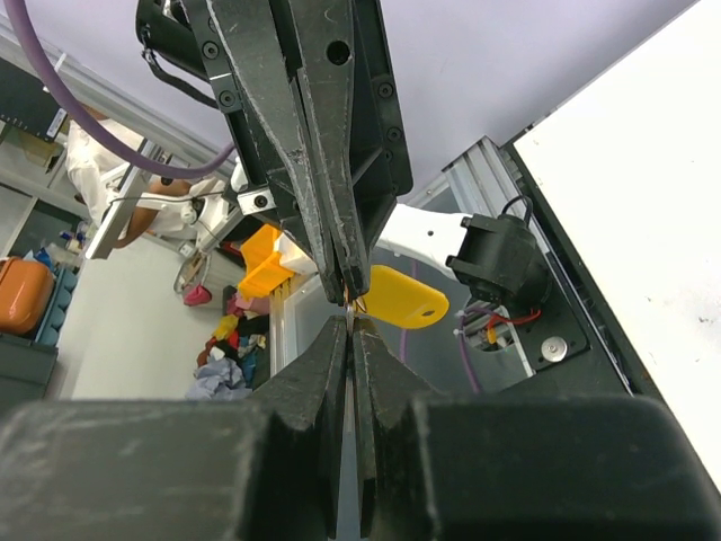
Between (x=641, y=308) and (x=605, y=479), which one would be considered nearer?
(x=605, y=479)

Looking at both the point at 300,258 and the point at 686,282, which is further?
the point at 300,258

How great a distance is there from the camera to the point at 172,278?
9.026 feet

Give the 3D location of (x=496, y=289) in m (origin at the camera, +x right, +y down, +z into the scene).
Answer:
(0.142, 0.021, 0.456)

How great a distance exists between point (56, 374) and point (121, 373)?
27.8 cm

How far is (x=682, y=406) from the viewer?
0.403m

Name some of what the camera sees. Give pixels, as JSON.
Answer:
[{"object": "yellow-capped key", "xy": [403, 296]}, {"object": "keyring", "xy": [350, 316]}]

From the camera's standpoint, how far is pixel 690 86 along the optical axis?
20.25 inches

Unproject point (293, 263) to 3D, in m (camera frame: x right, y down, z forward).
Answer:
(-0.131, -0.012, 0.904)

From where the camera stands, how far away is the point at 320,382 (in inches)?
3.46

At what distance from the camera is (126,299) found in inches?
96.31

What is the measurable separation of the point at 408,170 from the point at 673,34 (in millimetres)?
579

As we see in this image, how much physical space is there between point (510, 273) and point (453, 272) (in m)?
0.059

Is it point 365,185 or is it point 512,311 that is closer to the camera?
point 365,185

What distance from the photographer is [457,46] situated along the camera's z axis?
0.601 metres

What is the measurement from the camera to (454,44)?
1.962 feet

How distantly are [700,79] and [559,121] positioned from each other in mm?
165

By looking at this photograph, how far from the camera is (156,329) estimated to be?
2.463 m
